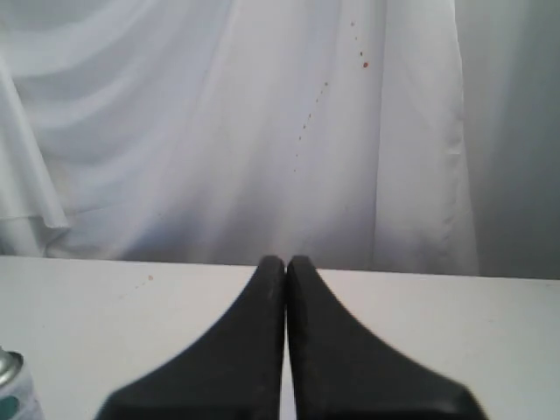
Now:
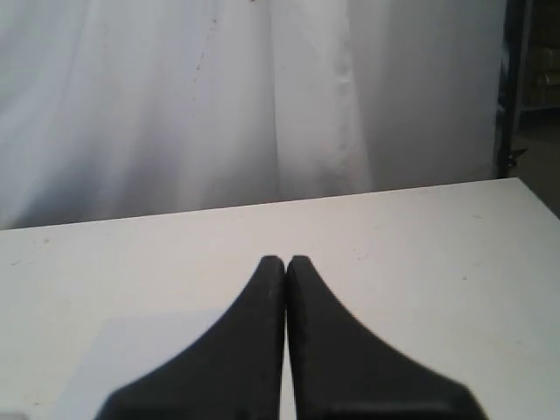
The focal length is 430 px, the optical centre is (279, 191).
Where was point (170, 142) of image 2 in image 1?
[269, 198]
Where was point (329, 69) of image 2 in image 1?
[439, 140]
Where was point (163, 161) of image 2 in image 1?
[260, 215]
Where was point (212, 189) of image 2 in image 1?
[304, 248]
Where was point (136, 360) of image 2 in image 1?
out of view
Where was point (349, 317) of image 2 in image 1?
on the gripper
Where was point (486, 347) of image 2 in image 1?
out of view
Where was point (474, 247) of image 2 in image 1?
out of view
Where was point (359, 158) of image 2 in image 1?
[465, 235]
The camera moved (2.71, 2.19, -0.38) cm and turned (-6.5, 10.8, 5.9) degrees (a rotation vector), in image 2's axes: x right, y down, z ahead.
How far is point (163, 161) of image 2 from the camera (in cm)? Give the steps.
Match in image 1: (260, 215)
Lens distortion: small
With the camera's turn undone = (260, 215) rotated by (6.5, -10.8, -5.9) degrees = (177, 172)
Disparity in x = 177 − 163 = 14 px
Pixels from centre = 177 − 279 = -102 px
Depth = (focal length × move right − pixels from centre × move ahead) / disparity = (430 × 2.71 − (-102) × (-0.38)) / 14 = (1165.3 − 38.76) / 14 = 1126.54 / 14 = 80.5 cm
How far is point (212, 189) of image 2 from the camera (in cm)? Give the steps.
Match in image 1: (304, 248)
Lens distortion: small
With the camera's turn undone = (304, 248) rotated by (6.5, -10.8, -5.9) degrees = (226, 200)
Disparity in x = 226 − 212 = 14 px
Pixels from centre = 226 − 279 = -53 px
Depth = (focal length × move right − pixels from centre × move ahead) / disparity = (430 × 2.71 − (-53) × (-0.38)) / 14 = (1165.3 − 20.14) / 14 = 1145.16 / 14 = 81.8 cm
